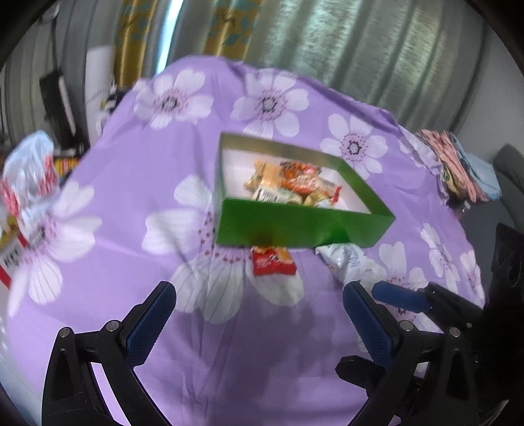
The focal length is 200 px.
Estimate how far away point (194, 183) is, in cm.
29.7
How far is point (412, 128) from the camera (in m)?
0.910
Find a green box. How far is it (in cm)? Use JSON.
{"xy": [295, 229], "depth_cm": 23.8}
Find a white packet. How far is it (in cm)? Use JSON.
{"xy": [349, 259], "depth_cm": 23.0}
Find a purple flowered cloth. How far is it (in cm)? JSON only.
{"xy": [131, 278], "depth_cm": 18.2}
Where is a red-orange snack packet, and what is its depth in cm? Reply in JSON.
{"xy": [273, 261], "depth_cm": 23.4}
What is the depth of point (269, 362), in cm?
16.5
